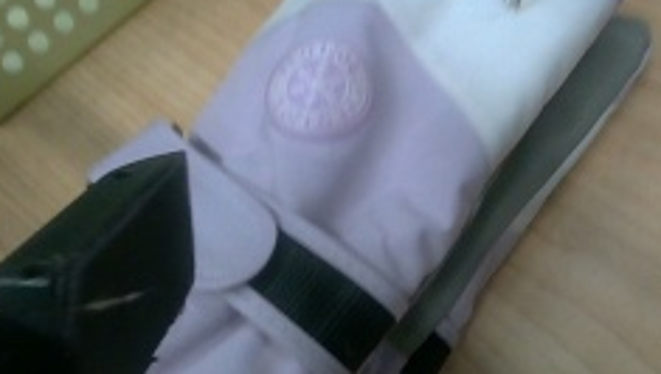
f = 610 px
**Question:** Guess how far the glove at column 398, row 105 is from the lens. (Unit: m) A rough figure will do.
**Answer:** 0.16 metres

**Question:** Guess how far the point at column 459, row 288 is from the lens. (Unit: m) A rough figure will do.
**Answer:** 0.18 metres

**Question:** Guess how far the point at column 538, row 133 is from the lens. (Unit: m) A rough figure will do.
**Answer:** 0.20 metres

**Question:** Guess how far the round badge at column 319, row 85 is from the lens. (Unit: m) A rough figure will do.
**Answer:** 0.16 metres

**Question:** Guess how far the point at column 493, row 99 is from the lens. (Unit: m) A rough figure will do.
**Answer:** 0.16 metres

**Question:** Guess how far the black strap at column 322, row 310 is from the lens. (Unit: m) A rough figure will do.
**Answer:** 0.14 metres

